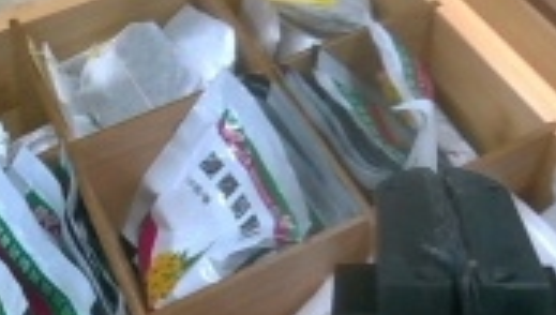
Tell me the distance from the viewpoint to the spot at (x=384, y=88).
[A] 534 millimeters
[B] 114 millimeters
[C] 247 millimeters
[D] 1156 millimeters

[C] 247 millimeters

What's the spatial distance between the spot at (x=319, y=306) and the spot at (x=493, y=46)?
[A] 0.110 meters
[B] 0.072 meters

[A] 0.110 meters

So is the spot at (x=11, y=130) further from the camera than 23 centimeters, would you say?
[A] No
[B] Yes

[B] Yes

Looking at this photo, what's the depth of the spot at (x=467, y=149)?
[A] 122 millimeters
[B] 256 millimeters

[B] 256 millimeters

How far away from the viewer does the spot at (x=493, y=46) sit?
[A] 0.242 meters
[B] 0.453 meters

[A] 0.242 meters

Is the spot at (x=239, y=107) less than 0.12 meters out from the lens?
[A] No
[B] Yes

[A] No

